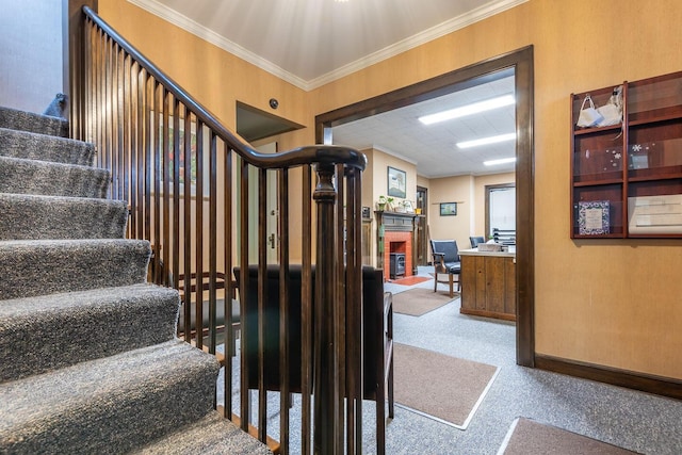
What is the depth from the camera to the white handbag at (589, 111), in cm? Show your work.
Edge pixels: (587, 94), (587, 127)
Physical size across the line of sight: about 23.1 cm
Apparent size = 127 - 94 = 33 px
Focal length: about 310 px
Depth = focal length * physical size / apparent size = 310 * 23.1 / 33 = 217.0 cm
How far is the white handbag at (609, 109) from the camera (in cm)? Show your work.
Edge pixels: (614, 87), (614, 125)
Physical size across the line of sight: about 25.5 cm
Apparent size = 125 - 87 = 38 px
Depth = focal length * physical size / apparent size = 310 * 25.5 / 38 = 208.0 cm
